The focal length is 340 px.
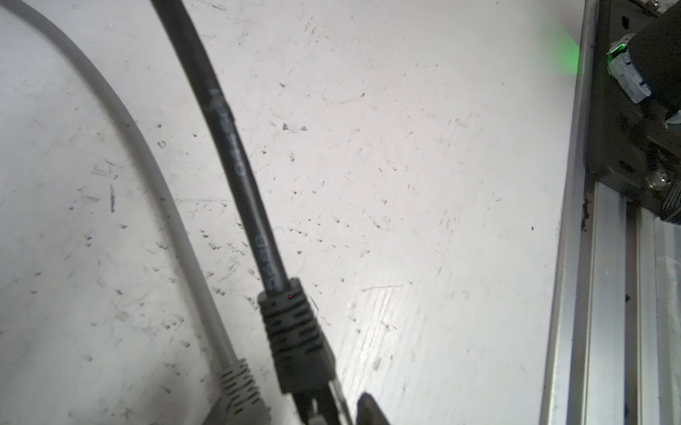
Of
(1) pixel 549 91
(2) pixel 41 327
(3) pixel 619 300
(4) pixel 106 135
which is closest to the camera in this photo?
(2) pixel 41 327

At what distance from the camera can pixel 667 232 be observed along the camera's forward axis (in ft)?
0.793

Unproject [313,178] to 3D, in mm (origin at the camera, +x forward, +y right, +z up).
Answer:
(167, -14, 16)

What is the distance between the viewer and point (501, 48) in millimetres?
260

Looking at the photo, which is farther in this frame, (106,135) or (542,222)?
(542,222)

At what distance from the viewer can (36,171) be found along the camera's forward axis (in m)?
0.122

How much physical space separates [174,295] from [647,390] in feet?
0.758

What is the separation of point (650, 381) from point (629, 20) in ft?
0.872

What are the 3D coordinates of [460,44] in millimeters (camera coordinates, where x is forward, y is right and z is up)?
(246, 79, 107)

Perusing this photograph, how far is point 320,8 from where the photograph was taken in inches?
8.38

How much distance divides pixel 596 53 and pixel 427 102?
16.9cm

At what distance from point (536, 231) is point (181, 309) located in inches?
7.48

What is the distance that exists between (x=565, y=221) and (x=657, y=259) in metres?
0.062

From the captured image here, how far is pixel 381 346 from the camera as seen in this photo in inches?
5.86

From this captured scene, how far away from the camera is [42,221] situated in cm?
11.6

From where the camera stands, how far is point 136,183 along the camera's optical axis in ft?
0.442

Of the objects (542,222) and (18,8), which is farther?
(542,222)

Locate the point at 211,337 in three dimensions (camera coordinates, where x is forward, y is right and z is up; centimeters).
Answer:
(12.4, -5.0, -4.5)

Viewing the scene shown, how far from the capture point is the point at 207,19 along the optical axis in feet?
0.589

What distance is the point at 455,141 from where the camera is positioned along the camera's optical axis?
210 millimetres

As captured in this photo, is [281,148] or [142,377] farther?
[281,148]

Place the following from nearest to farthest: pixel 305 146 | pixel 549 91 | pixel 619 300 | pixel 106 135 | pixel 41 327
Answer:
1. pixel 41 327
2. pixel 106 135
3. pixel 305 146
4. pixel 619 300
5. pixel 549 91

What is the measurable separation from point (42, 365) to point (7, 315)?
0.021 meters
